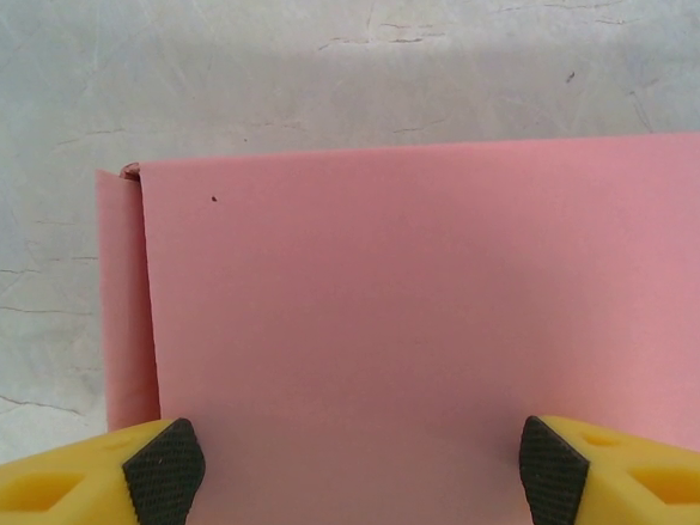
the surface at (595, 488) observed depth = 2.6 inches
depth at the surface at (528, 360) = 3.7 inches
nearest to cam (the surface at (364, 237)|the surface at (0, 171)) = the surface at (364, 237)
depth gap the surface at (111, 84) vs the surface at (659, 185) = 1.3 inches
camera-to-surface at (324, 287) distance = 3.7 inches
